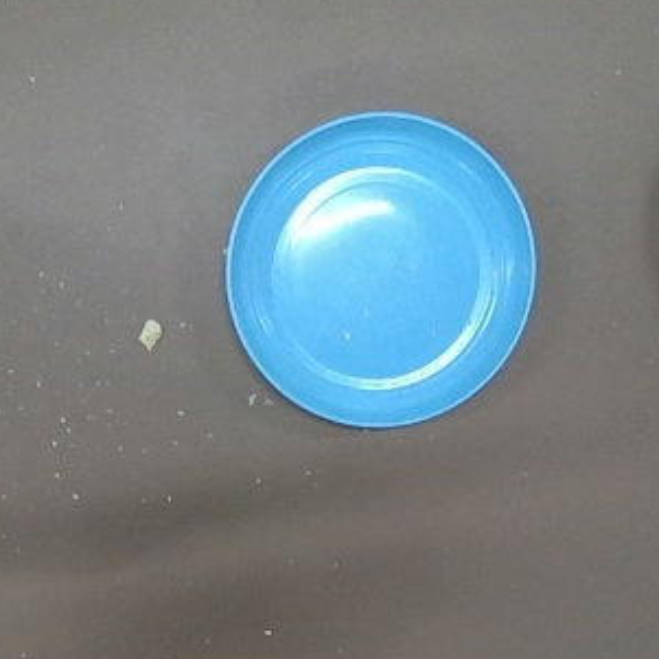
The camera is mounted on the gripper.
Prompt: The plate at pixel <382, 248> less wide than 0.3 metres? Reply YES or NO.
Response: YES

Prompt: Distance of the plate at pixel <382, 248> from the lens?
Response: around 0.553 metres

